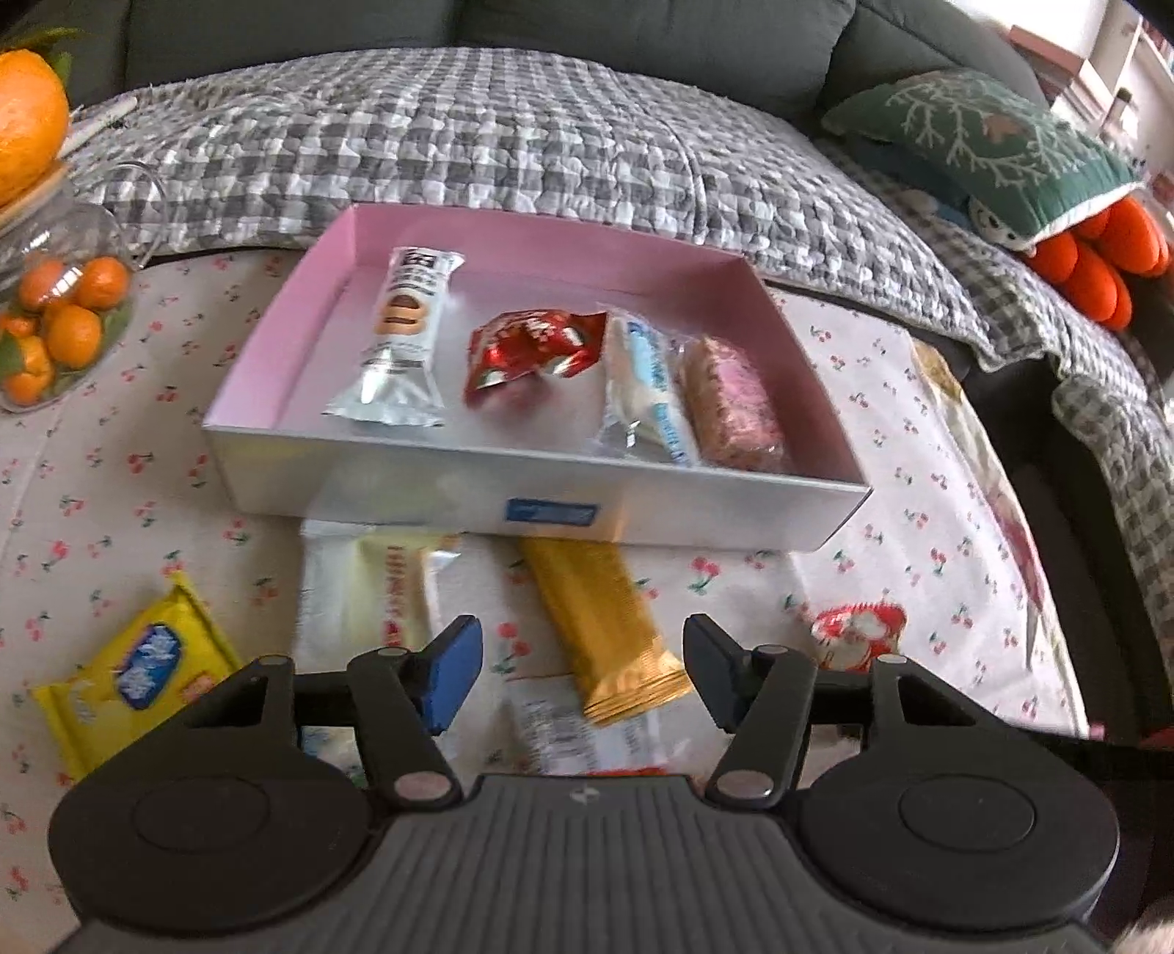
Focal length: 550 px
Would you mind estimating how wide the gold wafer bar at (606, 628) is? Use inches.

1.4 in, roughly.

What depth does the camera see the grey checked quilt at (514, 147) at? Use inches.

Close to 12.3 in.

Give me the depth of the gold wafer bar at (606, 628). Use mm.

189 mm.

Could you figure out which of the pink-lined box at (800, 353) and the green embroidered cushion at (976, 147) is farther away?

That's the green embroidered cushion.

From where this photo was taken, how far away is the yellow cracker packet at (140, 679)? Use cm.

It's roughly 13.4 cm from the lens.

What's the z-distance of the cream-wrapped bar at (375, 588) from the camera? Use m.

About 0.176 m from the camera.

